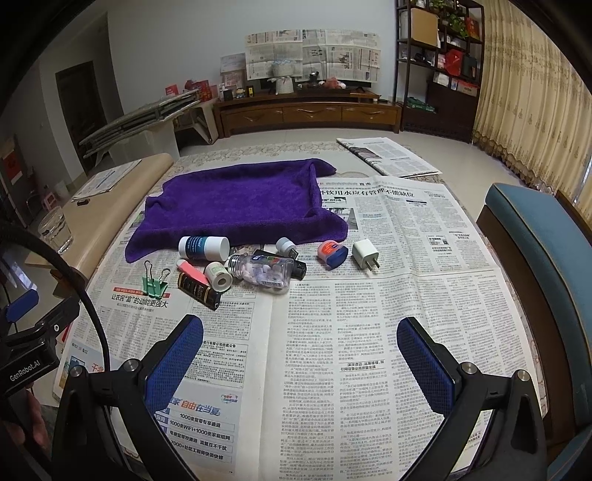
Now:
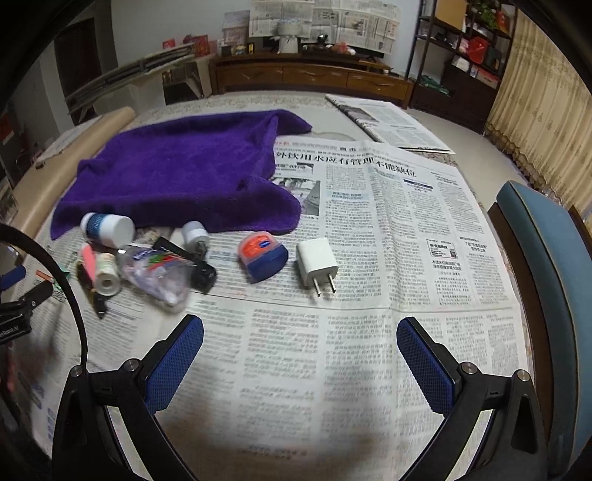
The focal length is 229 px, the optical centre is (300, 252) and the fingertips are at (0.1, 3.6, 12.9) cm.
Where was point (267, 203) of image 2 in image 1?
[328, 224]
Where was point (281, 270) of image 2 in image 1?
[345, 261]
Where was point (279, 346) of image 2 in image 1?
[354, 301]
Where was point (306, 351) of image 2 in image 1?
[370, 301]
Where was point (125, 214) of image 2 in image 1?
[223, 235]
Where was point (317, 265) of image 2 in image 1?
[367, 253]
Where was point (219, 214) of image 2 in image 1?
[300, 232]
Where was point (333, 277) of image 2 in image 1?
[376, 260]
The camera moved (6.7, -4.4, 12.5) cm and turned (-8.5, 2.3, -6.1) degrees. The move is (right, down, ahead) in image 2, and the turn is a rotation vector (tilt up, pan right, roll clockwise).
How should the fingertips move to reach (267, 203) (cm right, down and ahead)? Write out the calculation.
Same point in image 1: (328, 224)
Lens distortion: small
Corrected for the turn = (328, 224) rotated by (8.5, -2.3, 6.1) degrees = (324, 192)
Parallax in x = 324 - 267 = 57 px
Pixels from centre = 324 - 300 = 24 px
Depth = (focal length · move right - pixels from centre · move ahead) / parallax = (229 · 6.7 - 24 · 12.5) / 57 = (1534.3 - 300) / 57 = 1234.3 / 57 = 21.7 cm
Right of the camera ≈ -3.2 cm
Down from the camera ≈ -4.8 cm
From the fingertips = (right, down, depth) - fingertips = (-3.2, -4.8, 21.7) - (0.1, 3.6, 12.9) = (-3.3, -8.4, 8.8) cm
Would closing now pinch that exact spot? no
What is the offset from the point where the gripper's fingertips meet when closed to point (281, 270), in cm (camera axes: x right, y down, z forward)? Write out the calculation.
Same point in image 1: (345, 261)
Lens distortion: small
Corrected for the turn = (345, 261) rotated by (8.5, -2.3, 6.1) degrees = (336, 231)
Parallax in x = 336 - 281 = 55 px
Pixels from centre = 336 - 300 = 36 px
Depth = (focal length · move right - pixels from centre · move ahead) / parallax = (229 · 6.7 - 36 · 12.5) / 55 = (1534.3 - 450) / 55 = 1084.3 / 55 = 19.7 cm
Right of the camera = (x - centre x) · depth / focal length = (281 - 300) · 19.7 / 229 = -1.6 cm
Down from the camera = (y - centre y) · depth / focal length = (270 - 252) · 19.7 / 229 = 1.5 cm
From the fingertips = (right, down, depth) - fingertips = (-1.6, 1.5, 19.7) - (0.1, 3.6, 12.9) = (-1.7, -2.1, 6.8) cm
Would closing now pinch that exact spot? no
